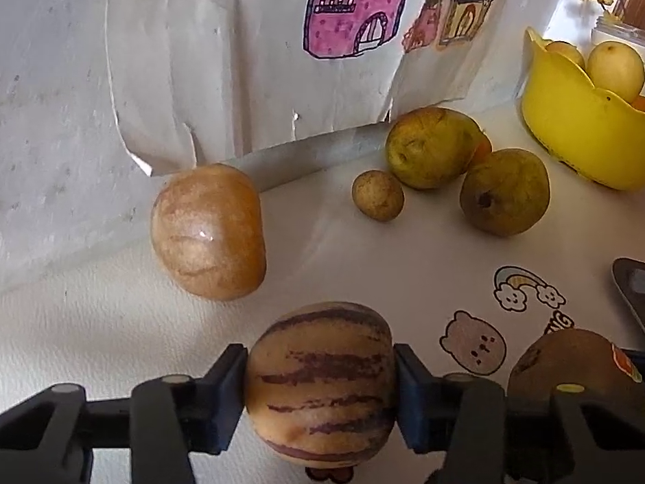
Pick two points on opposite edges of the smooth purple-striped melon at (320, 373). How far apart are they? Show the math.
Physical size ≈ 4.6 cm
Opposite edges: (316, 470), (324, 303)
Size in pixels = √((324 − 316)² + (470 − 303)²) = 167 px
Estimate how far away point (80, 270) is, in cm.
18.0
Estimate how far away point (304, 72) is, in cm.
22.0
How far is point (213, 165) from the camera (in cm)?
17.9
